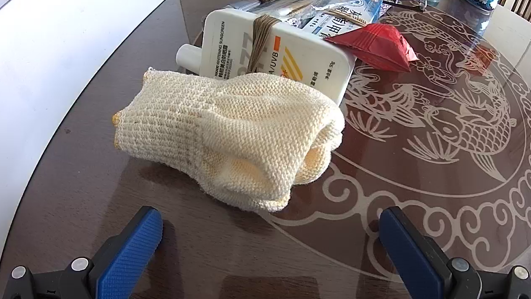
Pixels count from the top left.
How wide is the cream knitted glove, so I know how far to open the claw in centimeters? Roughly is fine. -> About 6 cm.
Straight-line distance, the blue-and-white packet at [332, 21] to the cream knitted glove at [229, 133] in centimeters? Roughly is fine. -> I'd say 13 cm.
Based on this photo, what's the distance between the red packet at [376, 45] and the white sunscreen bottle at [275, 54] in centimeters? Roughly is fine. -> It comes to 5 cm.
